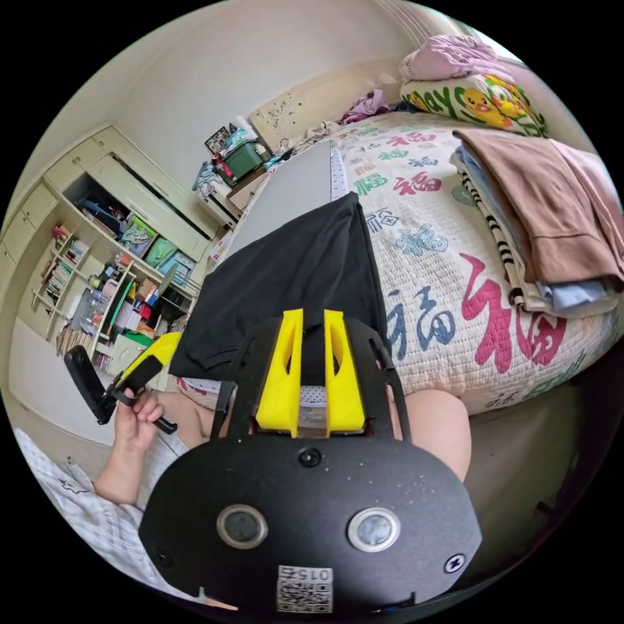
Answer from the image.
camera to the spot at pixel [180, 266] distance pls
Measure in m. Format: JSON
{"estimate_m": 2.591}

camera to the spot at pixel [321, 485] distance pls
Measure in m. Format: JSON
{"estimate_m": 0.039}

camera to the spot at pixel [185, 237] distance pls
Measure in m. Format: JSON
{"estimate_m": 2.590}

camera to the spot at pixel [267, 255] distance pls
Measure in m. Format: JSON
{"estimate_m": 0.562}

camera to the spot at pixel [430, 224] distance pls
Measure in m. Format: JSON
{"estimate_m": 0.364}

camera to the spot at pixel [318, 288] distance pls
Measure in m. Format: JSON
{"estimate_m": 0.396}

